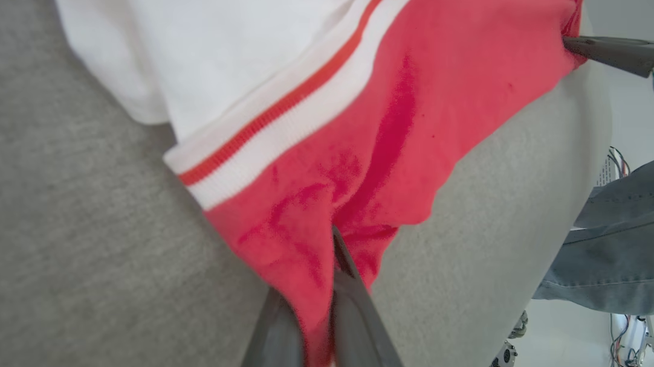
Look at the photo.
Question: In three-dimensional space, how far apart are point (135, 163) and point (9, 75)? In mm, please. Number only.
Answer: 43

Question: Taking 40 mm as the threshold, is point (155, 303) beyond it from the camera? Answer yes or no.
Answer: Yes

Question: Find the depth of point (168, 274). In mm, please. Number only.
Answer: 94

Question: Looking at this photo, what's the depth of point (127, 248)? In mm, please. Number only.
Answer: 90

